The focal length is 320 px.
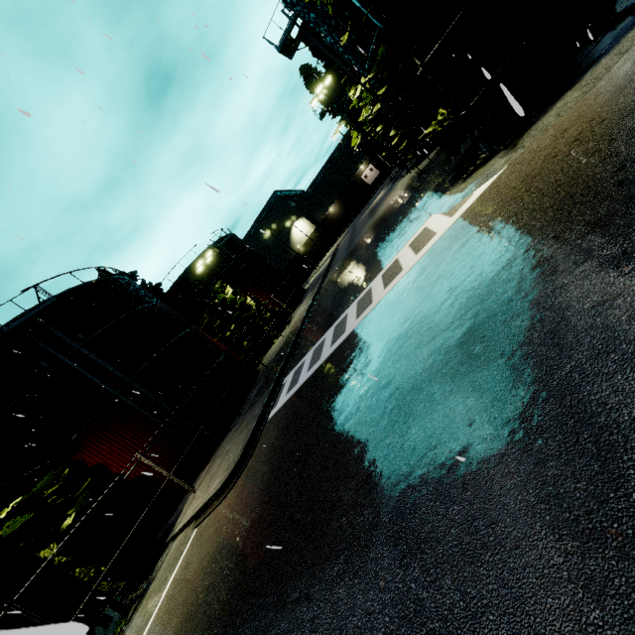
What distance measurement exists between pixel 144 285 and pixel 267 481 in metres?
28.5

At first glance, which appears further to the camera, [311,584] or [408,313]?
[408,313]

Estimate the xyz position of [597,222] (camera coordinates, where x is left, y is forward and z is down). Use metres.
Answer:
(-3.42, 3.87, -1.16)

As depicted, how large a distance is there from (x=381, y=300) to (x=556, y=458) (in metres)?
7.34

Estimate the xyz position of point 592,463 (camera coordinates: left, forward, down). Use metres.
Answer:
(-1.98, 2.29, 1.05)

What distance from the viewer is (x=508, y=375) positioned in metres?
3.49

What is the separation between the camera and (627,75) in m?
5.69

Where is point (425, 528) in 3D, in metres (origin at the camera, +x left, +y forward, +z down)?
(-1.06, 3.12, 2.07)

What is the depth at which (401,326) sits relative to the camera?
697 cm

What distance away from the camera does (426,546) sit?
9.78 ft

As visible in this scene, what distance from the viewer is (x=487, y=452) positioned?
10.1 ft

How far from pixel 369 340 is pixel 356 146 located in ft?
139

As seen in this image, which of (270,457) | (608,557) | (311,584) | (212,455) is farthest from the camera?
(212,455)

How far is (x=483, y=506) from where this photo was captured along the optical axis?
2.76m

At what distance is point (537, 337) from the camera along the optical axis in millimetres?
3494

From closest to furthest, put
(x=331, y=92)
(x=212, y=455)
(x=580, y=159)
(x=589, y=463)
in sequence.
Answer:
(x=589, y=463) → (x=580, y=159) → (x=212, y=455) → (x=331, y=92)

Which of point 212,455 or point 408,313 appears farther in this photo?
point 212,455

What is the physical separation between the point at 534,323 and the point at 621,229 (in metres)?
1.34

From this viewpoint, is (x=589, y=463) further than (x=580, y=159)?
No

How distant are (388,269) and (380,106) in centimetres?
1875

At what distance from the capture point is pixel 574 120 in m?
6.34

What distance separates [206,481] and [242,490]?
494 centimetres

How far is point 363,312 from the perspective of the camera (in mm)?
10547
